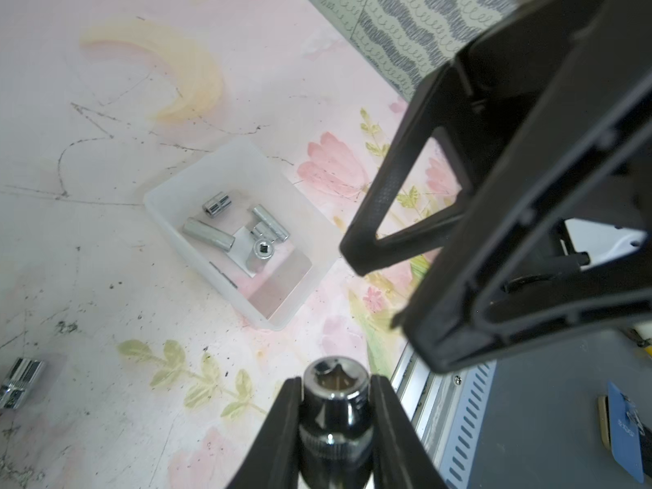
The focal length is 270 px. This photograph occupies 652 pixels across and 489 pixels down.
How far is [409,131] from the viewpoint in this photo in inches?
3.94

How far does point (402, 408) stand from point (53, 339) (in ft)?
0.91

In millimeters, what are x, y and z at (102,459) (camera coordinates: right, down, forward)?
(-164, 148, 210)

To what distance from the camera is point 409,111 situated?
0.11 m

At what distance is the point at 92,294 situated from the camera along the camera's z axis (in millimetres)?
241

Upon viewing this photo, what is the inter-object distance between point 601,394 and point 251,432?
54.6 cm

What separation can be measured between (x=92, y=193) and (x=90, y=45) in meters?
0.18

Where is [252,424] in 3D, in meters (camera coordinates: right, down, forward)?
(-0.066, 0.152, 0.252)

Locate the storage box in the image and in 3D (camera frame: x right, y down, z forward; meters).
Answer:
(207,174), at (-0.113, -0.063, 0.265)

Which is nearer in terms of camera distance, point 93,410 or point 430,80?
point 430,80

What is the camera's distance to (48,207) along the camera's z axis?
0.25m

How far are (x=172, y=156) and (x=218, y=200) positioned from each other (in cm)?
7.6

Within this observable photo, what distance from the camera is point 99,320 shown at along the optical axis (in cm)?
23.6

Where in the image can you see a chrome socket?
(336,406)

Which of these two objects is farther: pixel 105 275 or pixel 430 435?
pixel 430 435

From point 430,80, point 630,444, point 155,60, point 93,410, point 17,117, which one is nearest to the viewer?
point 430,80

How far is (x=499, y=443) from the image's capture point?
33.7 centimetres

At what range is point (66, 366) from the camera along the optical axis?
0.720 ft

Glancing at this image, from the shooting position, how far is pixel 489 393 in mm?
359
